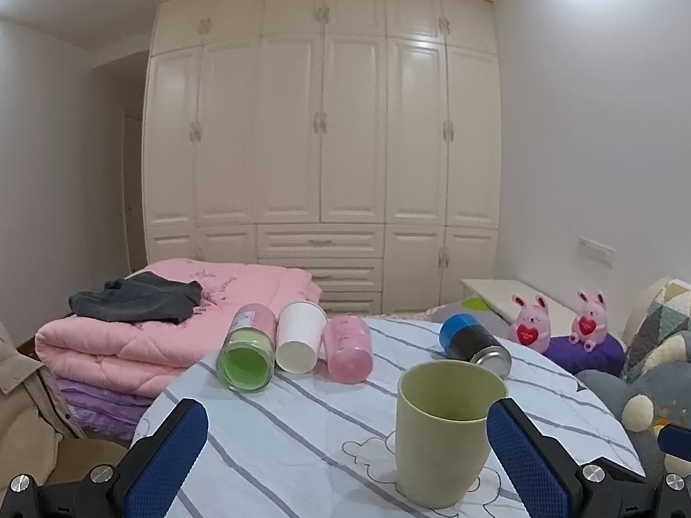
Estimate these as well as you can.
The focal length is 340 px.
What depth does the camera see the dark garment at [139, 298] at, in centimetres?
It's 97.9 centimetres away.
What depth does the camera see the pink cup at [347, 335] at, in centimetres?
It's 40.7 centimetres away.
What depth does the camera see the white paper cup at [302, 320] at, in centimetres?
It's 44.3 centimetres away.
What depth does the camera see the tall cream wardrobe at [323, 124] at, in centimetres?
It's 182.9 centimetres away.
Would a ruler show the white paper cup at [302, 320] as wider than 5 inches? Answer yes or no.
no
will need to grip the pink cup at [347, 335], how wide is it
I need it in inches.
Just about 2.1 inches.
